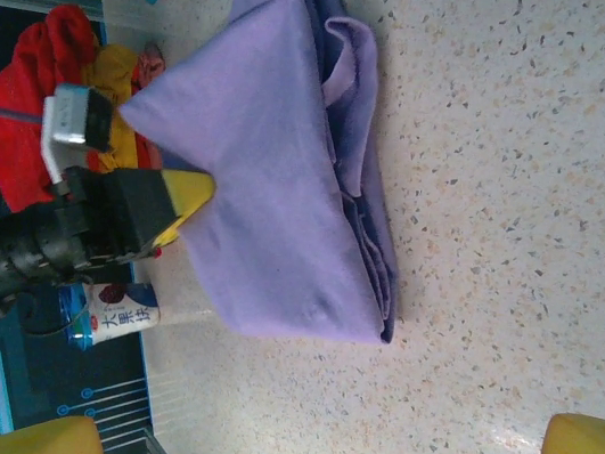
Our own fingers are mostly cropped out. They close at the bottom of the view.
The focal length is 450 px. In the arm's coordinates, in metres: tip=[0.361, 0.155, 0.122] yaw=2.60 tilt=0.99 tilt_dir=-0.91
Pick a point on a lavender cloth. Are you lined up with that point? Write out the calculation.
Lavender cloth: pixel (268, 108)
Spot straight below the gripper: (579, 340)
Offset right in the image ≈ -0.168 m
Offset up in the image ≈ 0.103 m
Image right, in the arm's axes = (cos(yaw), sin(yaw)) = (cos(2.60), sin(2.60)) = (-0.857, 0.516)
Image up, in the arm's axes = (-sin(yaw), cos(yaw)) = (-0.516, -0.857)
Move = offset right × image right + offset up × image up = -0.168 × (-0.857, 0.516) + 0.103 × (-0.516, -0.857) = (0.091, -0.175) m
Goal = tip + move = (0.361, 0.155) + (0.091, -0.175) = (0.452, -0.020) m
Distance to move = √(0.091² + (-0.175)²) = 0.197 m
Lined up (within 0.02 m)? 0.197 ≥ 0.02, so no
